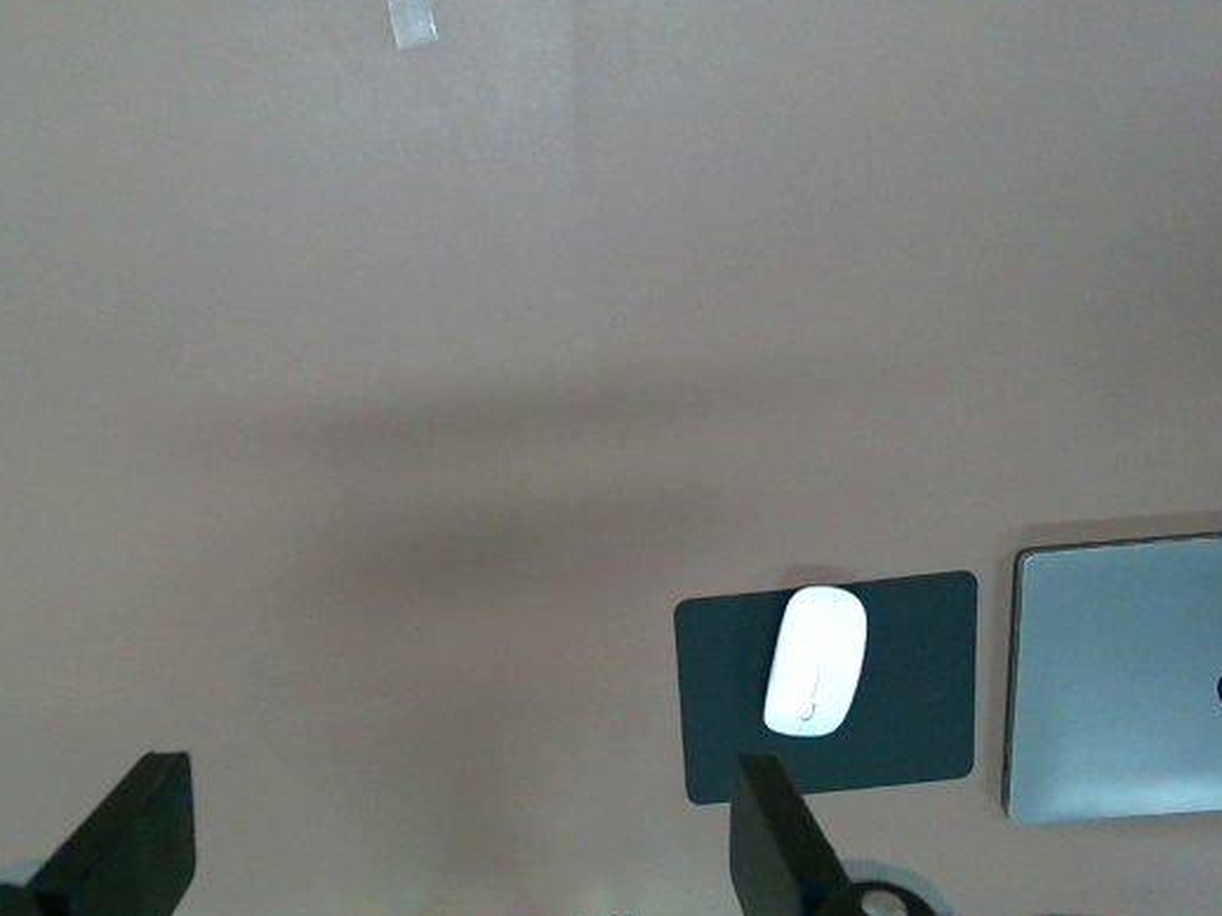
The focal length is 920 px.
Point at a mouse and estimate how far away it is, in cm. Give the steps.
Pixel: (825, 629)
Edge pixels: (776, 653), (861, 672)
Apparent size = sqrt((861 - 776)**2 + (672 - 653)**2) = 87 px
True size ~ 6.0 cm
Distance from the camera = focal length * true size / apparent size = 920 * 6.0 / 87 = 63.4 cm
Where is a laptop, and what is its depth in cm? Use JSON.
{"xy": [1138, 641], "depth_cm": 62.6}
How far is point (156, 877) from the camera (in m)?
0.135
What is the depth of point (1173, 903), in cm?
68.6
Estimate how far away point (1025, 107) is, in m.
0.539
